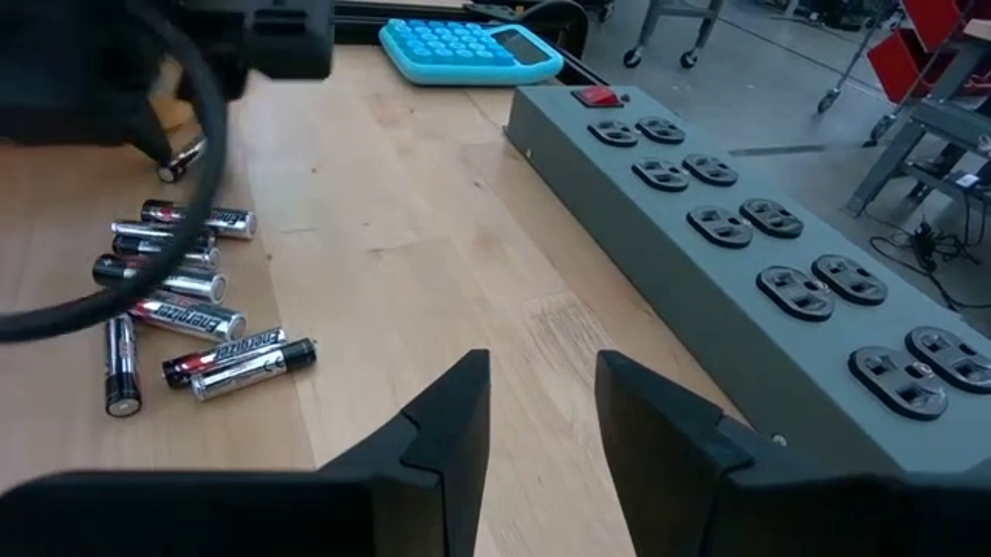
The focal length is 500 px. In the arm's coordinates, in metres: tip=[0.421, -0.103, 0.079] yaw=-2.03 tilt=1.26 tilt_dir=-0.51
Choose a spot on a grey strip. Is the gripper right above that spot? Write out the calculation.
Grey strip: at (744, 249)
Spot straight below the gripper: (496, 540)
Gap right in the picture ≈ 0.115 m
Gap up in the picture ≈ 0.124 m
Picture right, in the arm's axes = (cos(yaw), sin(yaw)) = (cos(-2.03), sin(-2.03)) = (-0.443, -0.896)
Picture up, in the arm's axes = (-sin(yaw), cos(yaw)) = (0.896, -0.443)
Move = gap right * picture right + gap up * picture up = 0.115 * (-0.443, -0.896) + 0.124 * (0.896, -0.443) = (0.060, -0.158) m
Goal = tip + move = (0.421, -0.103) + (0.060, -0.158) = (0.481, -0.261) m
Length of the move = sqrt(0.060^2 + (-0.158)^2) = 0.169 m
Lined up (within 0.02 m)? 0.169 >= 0.02, so no
